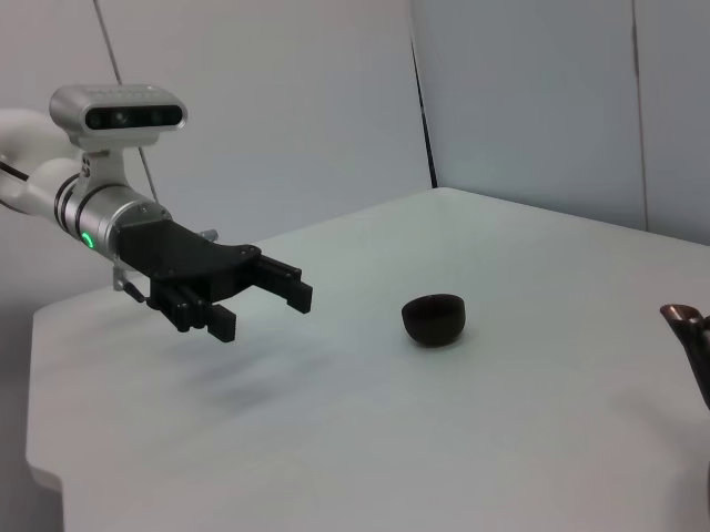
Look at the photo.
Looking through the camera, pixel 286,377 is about 541 mm away.
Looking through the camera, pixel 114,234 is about 527 mm away.
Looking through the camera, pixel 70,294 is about 845 mm away.
